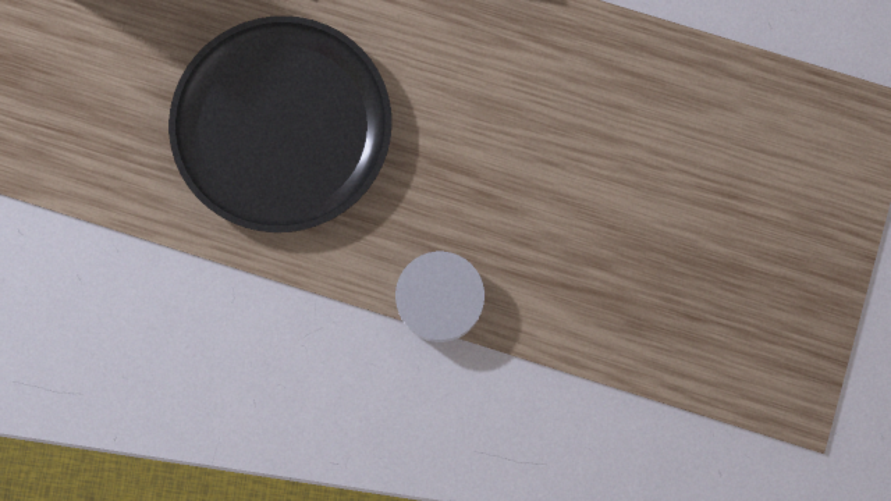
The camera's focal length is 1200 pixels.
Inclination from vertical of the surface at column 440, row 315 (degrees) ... 90
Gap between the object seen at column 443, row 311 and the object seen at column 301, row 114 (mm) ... 51
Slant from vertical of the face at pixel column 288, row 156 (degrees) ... 90
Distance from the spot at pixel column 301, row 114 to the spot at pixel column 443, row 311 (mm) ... 157
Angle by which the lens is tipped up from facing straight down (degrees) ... 9
